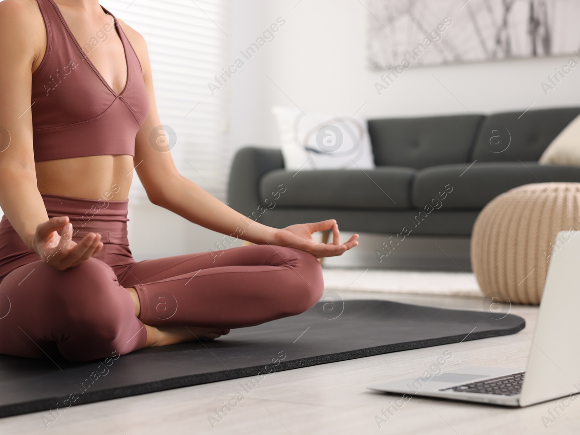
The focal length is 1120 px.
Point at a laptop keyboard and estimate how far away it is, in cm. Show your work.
Position in the image: (493, 385)
Edge pixels: (441, 390), (521, 383)
Apparent size = √((521 − 441)² + (390 − 383)²) = 80 px
Real size ≈ 13.8 cm
Depth = focal length × real size / apparent size = 1120 × 13.8 / 80 = 193.2 cm
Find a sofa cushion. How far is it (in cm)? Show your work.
Position in the image: (338, 188)
Edge pixels: (261, 189), (410, 188)
Apparent size = √((410 − 261)² + (189 − 188)²) = 149 px
Real size ≈ 63.6 cm
Depth = focal length × real size / apparent size = 1120 × 63.6 / 149 = 478.1 cm
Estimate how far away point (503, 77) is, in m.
5.353
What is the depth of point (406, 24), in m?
5.667
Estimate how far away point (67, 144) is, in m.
2.238
